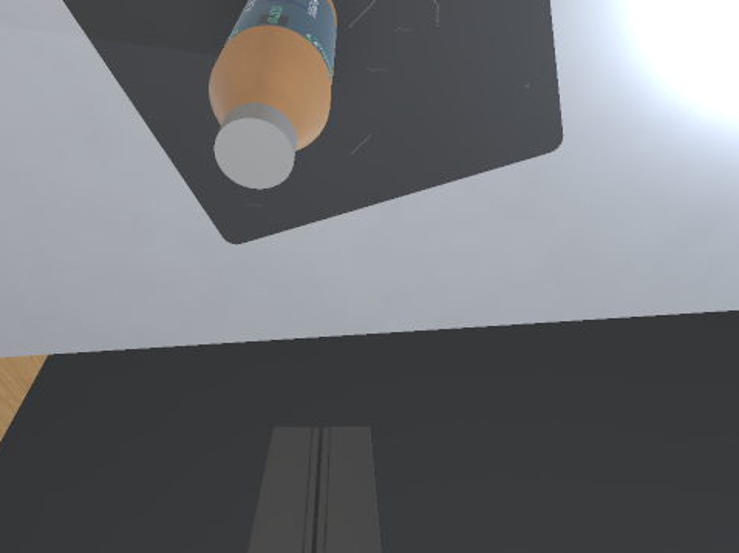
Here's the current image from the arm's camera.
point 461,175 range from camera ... 16 inches.
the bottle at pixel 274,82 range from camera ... 8 inches.
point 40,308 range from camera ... 19 inches.
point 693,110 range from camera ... 14 inches.
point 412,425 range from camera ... 27 inches.
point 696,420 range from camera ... 26 inches.
